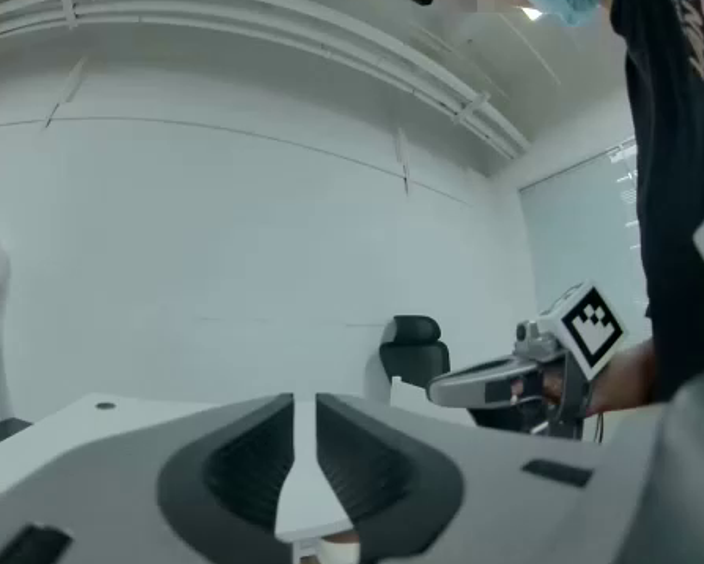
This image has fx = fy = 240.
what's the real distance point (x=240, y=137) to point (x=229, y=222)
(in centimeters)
Straight line: 55.6 cm.
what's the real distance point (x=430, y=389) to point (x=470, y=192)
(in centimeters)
Straight line: 252.6 cm.
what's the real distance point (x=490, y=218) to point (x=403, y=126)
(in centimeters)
Straight line: 129.1 cm.
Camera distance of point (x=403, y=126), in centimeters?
Roughly 193.4 cm from the viewpoint.
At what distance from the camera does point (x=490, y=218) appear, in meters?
Estimated at 2.376 m.
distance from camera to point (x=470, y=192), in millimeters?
2252 mm.
